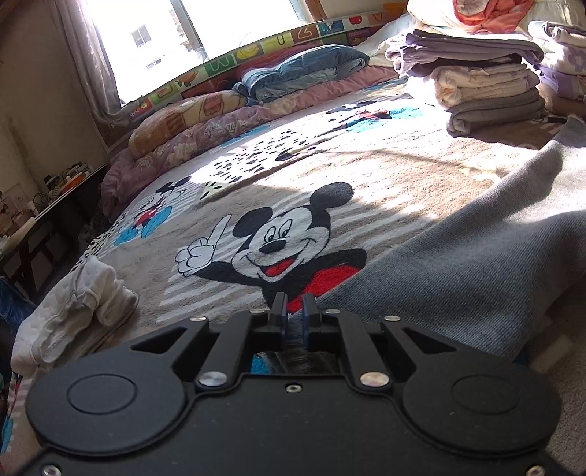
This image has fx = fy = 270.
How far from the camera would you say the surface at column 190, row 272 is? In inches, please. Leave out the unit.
12.1
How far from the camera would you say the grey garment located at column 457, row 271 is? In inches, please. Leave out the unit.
5.1
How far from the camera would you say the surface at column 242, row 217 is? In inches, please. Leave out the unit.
14.8
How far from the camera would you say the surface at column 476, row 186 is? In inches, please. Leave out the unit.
9.2
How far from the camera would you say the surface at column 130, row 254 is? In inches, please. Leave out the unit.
17.6
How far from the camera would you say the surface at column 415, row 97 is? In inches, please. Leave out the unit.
17.1
